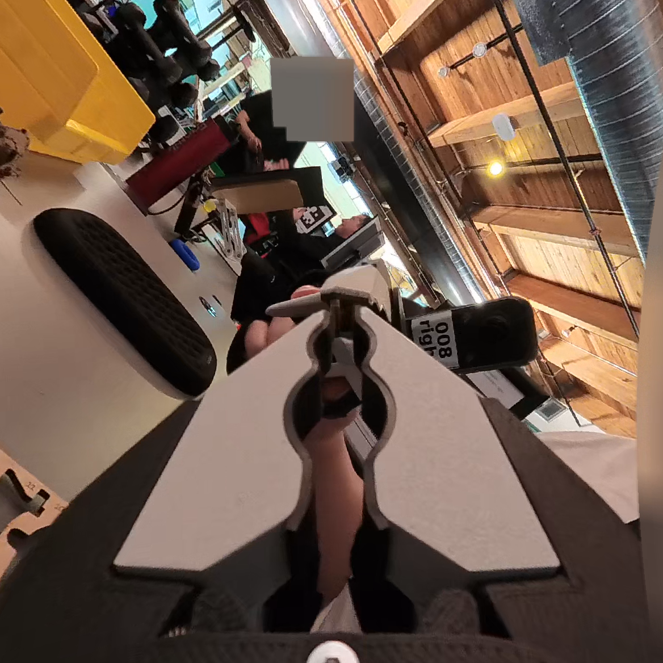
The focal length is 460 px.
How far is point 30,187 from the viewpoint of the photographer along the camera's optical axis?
0.388m

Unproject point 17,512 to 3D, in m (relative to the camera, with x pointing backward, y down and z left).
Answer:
(-0.171, 0.068, 0.116)

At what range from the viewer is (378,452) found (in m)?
0.083

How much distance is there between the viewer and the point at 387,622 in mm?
301

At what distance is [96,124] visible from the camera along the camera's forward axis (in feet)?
1.860

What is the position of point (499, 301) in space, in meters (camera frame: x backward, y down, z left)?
(-0.288, -0.017, -0.108)

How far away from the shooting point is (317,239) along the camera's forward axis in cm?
212.2

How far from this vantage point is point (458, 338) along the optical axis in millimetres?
301

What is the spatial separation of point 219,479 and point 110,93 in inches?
24.37

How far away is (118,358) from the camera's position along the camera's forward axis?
321 mm

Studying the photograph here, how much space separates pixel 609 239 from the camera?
3902 millimetres

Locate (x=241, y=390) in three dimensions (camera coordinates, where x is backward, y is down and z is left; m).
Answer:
(-0.098, 0.013, 0.019)

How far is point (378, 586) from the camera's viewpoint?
312 mm
